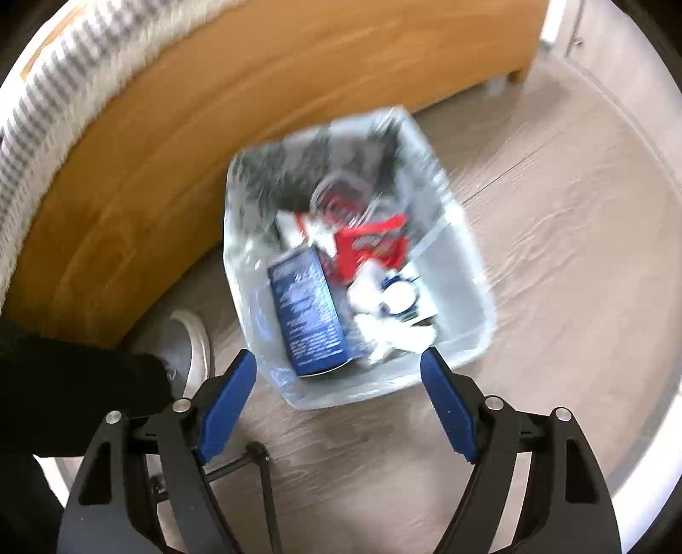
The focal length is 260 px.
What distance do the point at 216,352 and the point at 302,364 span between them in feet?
0.746

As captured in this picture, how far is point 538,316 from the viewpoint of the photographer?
32.3 centimetres

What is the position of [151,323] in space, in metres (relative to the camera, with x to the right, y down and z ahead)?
(-0.394, 0.085, 0.443)

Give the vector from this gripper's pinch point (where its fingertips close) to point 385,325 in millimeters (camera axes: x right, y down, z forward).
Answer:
(55, 16, 185)

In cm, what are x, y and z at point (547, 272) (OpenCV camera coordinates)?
(34.4, -1.8, 33.3)

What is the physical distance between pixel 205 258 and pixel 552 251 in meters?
0.626

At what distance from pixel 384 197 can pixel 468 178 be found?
0.183 metres

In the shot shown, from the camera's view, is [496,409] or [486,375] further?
[486,375]

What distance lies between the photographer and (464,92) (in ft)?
1.413

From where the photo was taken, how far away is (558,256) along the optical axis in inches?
13.10

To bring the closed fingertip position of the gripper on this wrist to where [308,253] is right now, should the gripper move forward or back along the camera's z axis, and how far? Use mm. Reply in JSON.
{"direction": "forward", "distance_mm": 158}

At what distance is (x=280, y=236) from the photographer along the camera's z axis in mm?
344

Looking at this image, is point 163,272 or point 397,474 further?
point 163,272

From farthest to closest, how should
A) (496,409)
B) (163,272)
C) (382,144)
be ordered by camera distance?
1. (163,272)
2. (382,144)
3. (496,409)

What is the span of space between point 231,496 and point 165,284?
1.387ft

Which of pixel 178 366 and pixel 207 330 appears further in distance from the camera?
pixel 207 330

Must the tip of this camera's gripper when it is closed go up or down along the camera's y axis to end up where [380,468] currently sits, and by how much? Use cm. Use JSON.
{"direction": "down", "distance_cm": 24.2}

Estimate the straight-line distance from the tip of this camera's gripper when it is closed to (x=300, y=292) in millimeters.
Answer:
161

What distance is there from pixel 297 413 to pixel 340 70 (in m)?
0.471

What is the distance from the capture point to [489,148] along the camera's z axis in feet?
1.299

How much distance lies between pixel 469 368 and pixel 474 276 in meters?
0.215

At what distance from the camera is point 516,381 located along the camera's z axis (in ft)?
1.016

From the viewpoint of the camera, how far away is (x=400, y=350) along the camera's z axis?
303 millimetres

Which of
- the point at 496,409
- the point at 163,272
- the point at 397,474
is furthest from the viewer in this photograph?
the point at 163,272

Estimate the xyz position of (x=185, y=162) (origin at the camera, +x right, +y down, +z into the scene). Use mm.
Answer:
(-169, -132, 230)

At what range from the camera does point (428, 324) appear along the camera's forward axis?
1.012ft

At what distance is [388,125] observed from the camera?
9.18 inches
